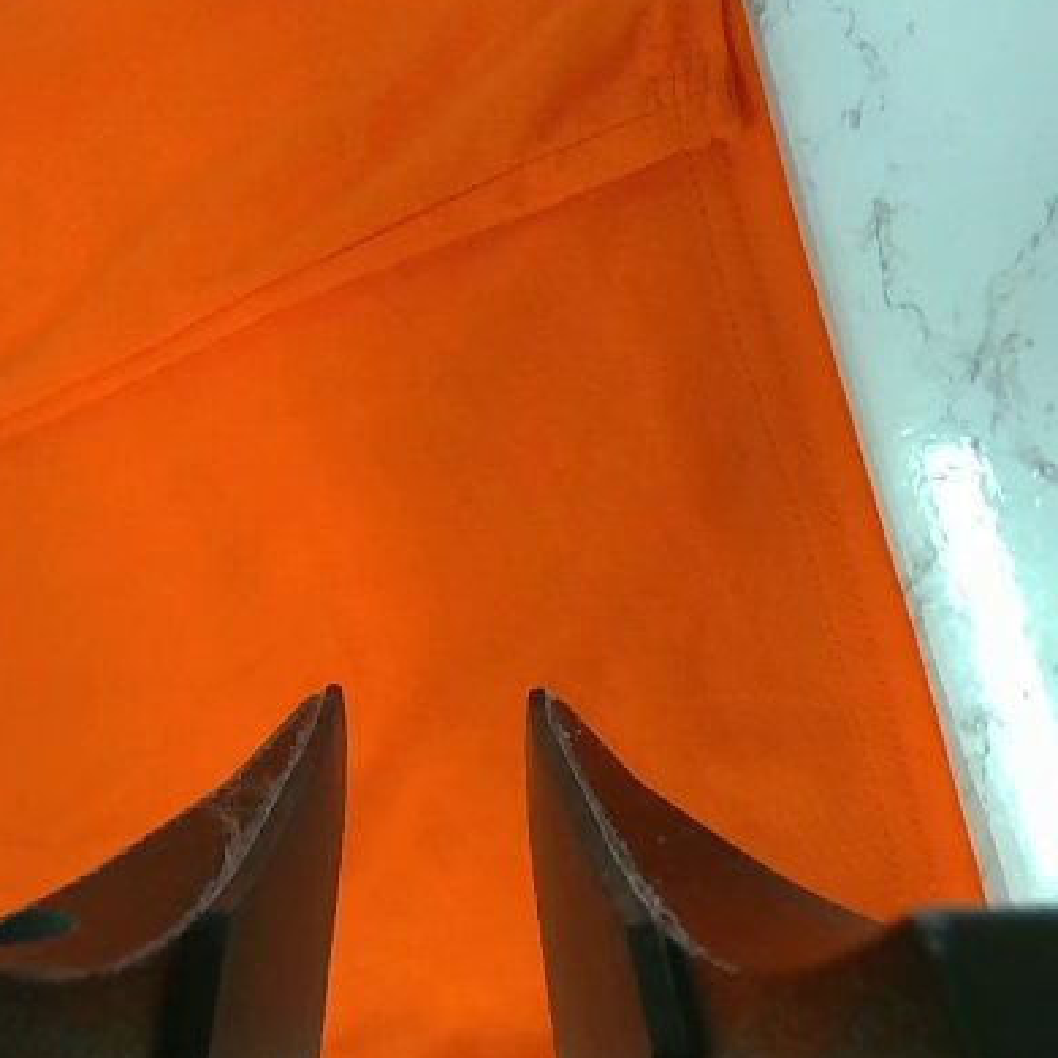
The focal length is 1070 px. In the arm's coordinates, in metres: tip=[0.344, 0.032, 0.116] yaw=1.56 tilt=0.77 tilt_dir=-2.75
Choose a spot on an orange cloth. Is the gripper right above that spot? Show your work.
Orange cloth: at (188, 326)
Going straight down, the gripper lands at: (594, 592)
Offset right in the picture ≈ -0.101 m
Offset up in the picture ≈ 0.062 m
Picture right, in the arm's axes = (cos(yaw), sin(yaw)) = (cos(1.56), sin(1.56)) = (0.011, 1.000)
Picture up, in the arm's axes = (-sin(yaw), cos(yaw)) = (-1.000, 0.011)
Move = offset right × picture right + offset up × picture up = -0.101 × (0.011, 1.000) + 0.062 × (-1.000, 0.011) = (-0.063, -0.100) m
New position = tip + move = (0.344, 0.032) + (-0.063, -0.100) = (0.281, -0.068) m
Distance to move = √((-0.063)² + (-0.100)²) = 0.118 m
Lined up (within 0.02 m)? 0.118 ≥ 0.02, so no
